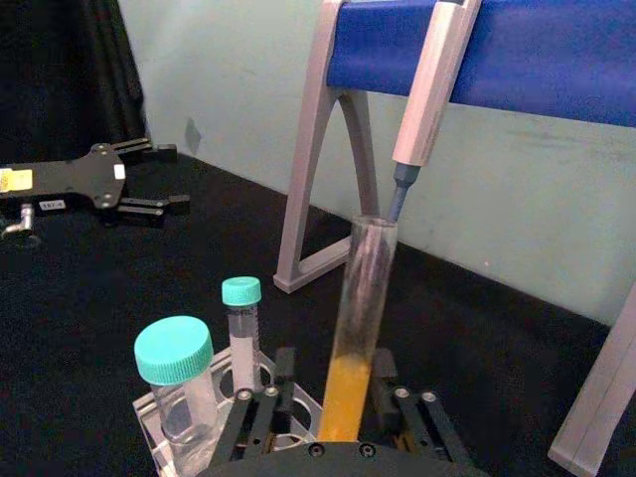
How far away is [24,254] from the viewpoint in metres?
0.482

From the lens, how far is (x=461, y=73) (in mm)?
262

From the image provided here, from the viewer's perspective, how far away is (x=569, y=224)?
361 mm

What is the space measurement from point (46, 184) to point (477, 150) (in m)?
0.399

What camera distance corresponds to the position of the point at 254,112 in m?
0.637

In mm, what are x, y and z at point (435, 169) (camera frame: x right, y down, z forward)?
(135, -78, 440)

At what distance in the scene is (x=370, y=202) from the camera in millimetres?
467

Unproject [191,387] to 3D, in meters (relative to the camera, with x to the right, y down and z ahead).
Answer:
(-0.057, 0.068, 0.178)

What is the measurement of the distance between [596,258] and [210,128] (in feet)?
2.126

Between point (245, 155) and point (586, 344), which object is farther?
point (245, 155)

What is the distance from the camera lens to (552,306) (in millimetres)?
388

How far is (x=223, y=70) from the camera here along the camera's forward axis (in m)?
0.654

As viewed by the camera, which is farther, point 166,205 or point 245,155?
point 245,155

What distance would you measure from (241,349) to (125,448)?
0.120 m

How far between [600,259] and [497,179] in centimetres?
11.7

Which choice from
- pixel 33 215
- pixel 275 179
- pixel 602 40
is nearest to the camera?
pixel 602 40

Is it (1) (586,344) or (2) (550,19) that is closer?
(2) (550,19)

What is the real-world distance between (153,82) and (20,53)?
24.1cm

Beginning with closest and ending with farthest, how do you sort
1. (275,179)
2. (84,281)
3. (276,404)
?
(276,404)
(84,281)
(275,179)

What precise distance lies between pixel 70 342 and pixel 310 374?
219mm

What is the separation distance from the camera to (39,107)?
0.804 metres

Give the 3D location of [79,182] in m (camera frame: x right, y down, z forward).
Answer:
(-0.202, -0.048, 0.332)

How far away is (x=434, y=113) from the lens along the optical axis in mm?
258
